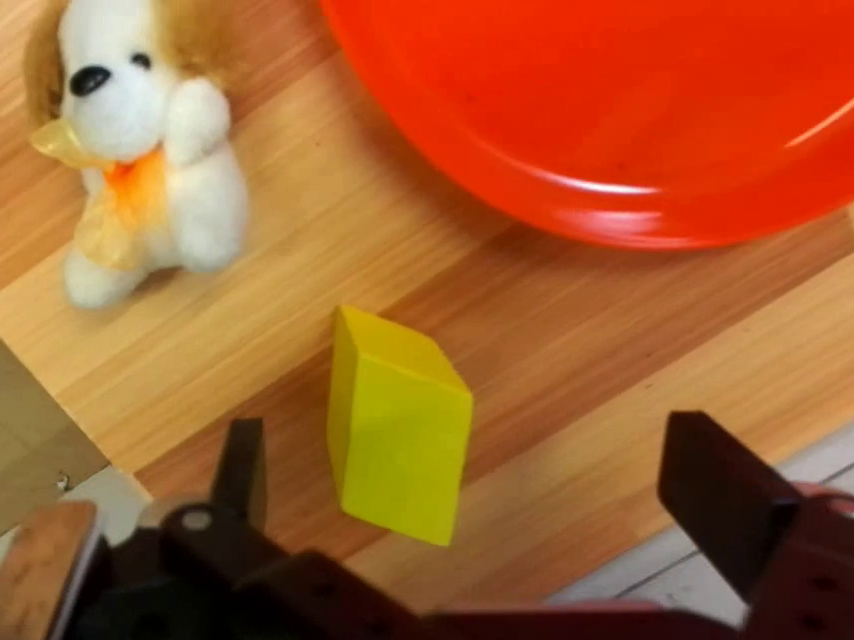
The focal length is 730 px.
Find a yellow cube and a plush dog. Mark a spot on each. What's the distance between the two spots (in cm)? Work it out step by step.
Yellow cube: pixel (397, 389), depth ≈ 15.2 cm
Plush dog: pixel (130, 58), depth ≈ 13.9 cm
Offset in the image plane ≈ 8.2 cm
Depth offset = 15.2 − 13.9 = 1.3 cm
Straight-line distance = √(offset in the image plane² + depth offset²) = √(8.2² + 1.3²) = 8.3 cm
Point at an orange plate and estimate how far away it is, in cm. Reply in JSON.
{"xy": [674, 123], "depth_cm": 17.5}
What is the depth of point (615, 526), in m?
0.22
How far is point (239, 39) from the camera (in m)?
0.17
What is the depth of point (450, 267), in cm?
18.8
